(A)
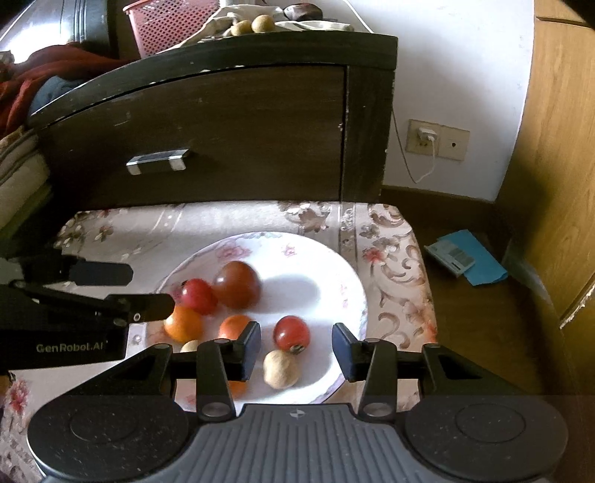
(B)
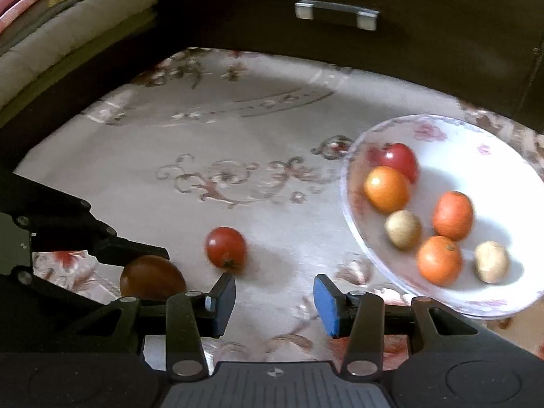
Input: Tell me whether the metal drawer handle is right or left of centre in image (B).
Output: Right.
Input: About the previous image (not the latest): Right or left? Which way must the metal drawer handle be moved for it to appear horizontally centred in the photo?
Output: Right.
